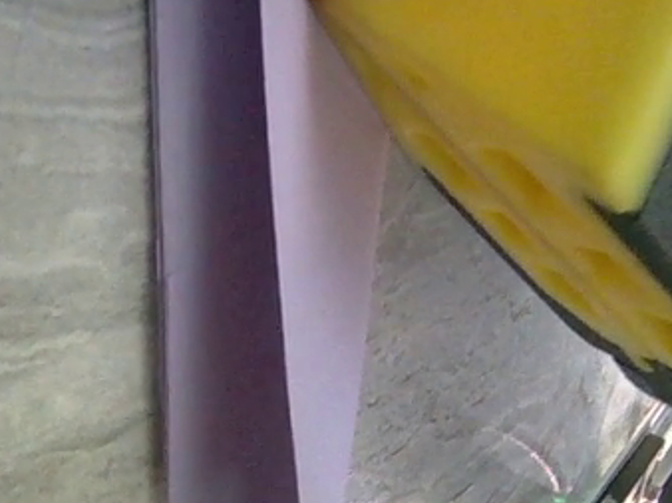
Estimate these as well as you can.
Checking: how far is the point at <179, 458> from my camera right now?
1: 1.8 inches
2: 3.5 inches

2: 3.5 inches

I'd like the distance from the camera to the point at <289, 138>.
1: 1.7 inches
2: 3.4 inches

2: 3.4 inches

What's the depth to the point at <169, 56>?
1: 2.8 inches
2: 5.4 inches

1: 2.8 inches

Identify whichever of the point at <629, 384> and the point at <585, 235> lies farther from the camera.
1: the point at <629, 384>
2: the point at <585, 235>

1: the point at <629, 384>

